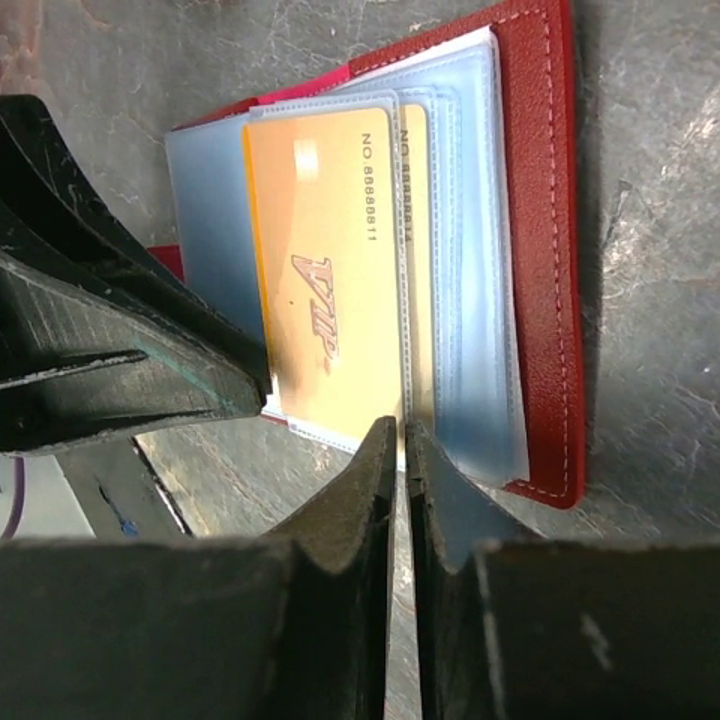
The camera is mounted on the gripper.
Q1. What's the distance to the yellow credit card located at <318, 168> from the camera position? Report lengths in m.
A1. 0.146 m

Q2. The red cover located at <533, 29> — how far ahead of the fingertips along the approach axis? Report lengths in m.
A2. 0.035 m

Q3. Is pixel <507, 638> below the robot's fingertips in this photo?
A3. yes

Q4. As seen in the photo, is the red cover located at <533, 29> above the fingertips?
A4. yes

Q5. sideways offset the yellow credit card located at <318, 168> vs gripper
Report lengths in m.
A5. left: 0.020 m

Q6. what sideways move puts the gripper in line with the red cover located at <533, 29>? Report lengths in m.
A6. right: 0.026 m

